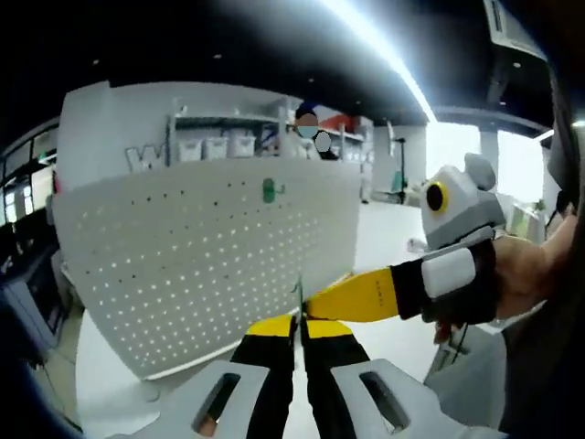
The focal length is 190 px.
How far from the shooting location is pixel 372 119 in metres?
4.406

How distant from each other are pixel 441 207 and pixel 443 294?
83 millimetres

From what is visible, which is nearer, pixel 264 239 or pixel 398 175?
pixel 264 239

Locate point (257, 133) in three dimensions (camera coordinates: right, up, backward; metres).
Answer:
(-0.624, 1.483, -2.899)

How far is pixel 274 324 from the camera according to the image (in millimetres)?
88

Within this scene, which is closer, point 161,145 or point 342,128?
point 161,145

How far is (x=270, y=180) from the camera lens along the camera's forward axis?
0.345 meters

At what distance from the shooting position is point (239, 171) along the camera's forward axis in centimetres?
29.9

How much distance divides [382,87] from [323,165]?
12.151ft

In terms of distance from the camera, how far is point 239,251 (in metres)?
0.329

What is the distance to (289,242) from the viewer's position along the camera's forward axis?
1.347ft

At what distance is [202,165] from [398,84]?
3.935 meters

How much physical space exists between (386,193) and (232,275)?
7.203ft

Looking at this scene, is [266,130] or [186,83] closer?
[186,83]

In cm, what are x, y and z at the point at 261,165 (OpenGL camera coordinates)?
(-5.9, 10.3, -32.6)

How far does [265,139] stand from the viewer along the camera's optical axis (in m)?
3.021

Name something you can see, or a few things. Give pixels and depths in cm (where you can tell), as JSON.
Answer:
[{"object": "thin grey-green plate", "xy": [301, 296]}, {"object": "white pegboard", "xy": [201, 255], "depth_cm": 28.0}]

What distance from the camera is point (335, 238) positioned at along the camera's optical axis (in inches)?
21.06
